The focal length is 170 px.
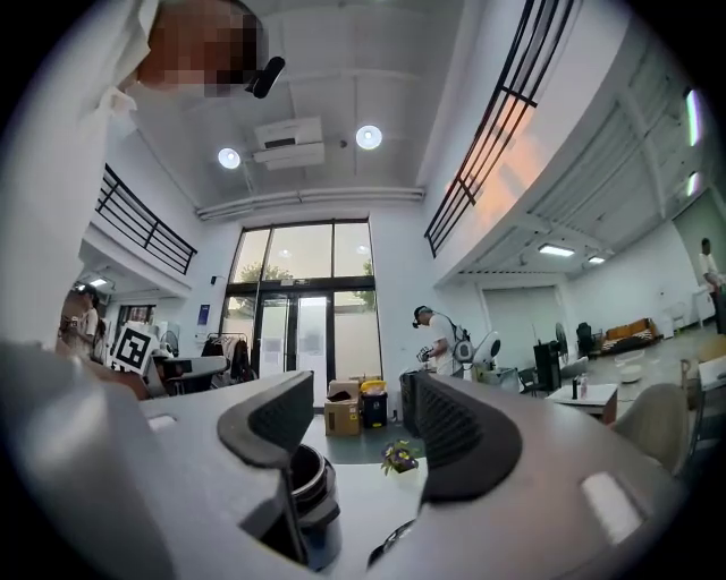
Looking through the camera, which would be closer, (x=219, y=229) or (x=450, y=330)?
(x=450, y=330)

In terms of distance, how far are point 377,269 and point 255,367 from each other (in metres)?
3.142

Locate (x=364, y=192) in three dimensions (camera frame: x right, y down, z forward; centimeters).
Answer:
(6.6, -235.7, 378.5)

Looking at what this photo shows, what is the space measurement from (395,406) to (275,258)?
12.953ft

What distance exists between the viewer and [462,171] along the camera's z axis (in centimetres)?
213.5

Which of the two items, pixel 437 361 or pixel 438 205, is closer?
pixel 437 361

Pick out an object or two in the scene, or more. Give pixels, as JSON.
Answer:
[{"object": "pot", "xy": [305, 499]}]

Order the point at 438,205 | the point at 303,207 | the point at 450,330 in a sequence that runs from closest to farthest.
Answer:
the point at 450,330, the point at 438,205, the point at 303,207

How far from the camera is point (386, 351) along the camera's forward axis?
2892mm

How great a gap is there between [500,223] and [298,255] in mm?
3801

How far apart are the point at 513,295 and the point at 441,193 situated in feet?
9.406

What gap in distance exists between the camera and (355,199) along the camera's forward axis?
157.39 inches

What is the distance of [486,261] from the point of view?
2767 mm

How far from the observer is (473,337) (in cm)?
292.5

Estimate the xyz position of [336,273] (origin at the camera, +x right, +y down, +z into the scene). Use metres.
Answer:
(-0.558, -0.363, 3.704)

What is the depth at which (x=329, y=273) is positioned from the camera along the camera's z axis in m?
3.688

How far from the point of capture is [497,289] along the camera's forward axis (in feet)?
10.950

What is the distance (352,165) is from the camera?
393.5 cm
